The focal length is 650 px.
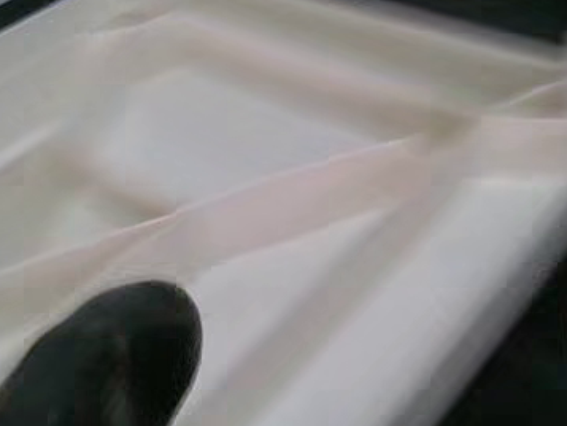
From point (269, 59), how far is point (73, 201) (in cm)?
12.5

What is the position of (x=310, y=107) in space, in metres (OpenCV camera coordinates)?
(0.013, -0.050, 0.314)

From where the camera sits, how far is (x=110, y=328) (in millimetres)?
78

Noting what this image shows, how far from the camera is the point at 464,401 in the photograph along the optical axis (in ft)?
0.681

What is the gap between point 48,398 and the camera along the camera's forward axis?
0.066 meters

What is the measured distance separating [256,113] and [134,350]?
9.96 inches

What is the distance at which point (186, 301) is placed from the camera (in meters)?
0.098

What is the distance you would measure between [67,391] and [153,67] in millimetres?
338

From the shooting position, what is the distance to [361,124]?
0.968 ft

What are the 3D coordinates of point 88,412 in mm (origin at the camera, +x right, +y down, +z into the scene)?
(-20, 21, 68)

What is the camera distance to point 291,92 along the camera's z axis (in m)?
0.327

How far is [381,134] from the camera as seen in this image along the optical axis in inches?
11.36

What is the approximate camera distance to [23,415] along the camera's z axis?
0.064 meters

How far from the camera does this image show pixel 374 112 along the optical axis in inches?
11.72

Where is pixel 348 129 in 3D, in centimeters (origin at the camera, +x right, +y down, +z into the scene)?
(2.9, -3.7, 29.5)
